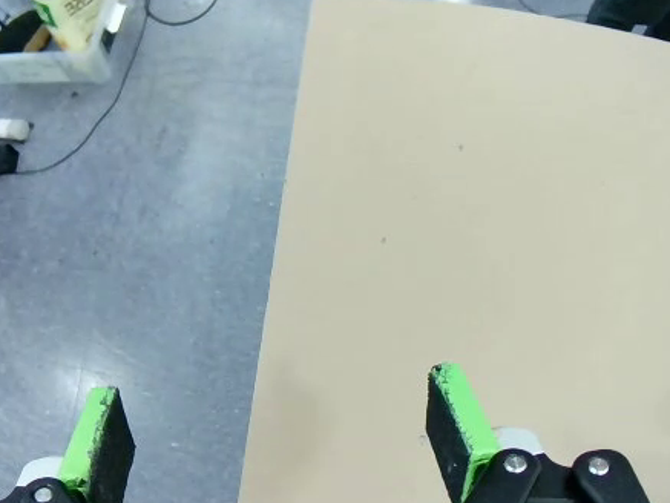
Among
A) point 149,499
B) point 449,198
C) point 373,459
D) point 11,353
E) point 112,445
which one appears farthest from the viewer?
point 11,353

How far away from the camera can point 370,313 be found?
389 mm

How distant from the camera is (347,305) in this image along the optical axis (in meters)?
0.391

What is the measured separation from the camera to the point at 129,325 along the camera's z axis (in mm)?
1320

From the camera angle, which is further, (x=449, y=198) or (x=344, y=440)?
(x=449, y=198)

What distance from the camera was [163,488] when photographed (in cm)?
120.0

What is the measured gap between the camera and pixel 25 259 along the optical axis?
138.7 cm

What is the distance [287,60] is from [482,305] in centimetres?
130.6

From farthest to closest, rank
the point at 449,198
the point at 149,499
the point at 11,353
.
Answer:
the point at 11,353
the point at 149,499
the point at 449,198

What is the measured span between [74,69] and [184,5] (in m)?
0.410

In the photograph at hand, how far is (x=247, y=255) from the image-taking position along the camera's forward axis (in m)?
1.362

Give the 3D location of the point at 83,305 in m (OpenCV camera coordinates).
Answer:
(-0.651, 0.145, 1.342)

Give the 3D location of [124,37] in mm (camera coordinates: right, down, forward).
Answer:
(-661, -681, 1592)

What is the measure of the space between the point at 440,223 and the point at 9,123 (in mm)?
1567

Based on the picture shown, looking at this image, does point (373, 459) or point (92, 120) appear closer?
point (373, 459)

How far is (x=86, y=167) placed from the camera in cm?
145.9

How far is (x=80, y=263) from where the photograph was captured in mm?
1377

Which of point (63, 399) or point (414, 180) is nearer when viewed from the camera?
point (414, 180)

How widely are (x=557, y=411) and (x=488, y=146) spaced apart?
0.207 metres

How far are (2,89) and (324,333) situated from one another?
5.634 ft

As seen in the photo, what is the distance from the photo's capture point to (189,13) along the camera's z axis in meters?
1.607

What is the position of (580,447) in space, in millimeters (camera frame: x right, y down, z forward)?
(177, 140, 357)

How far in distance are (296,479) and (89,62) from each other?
1506mm
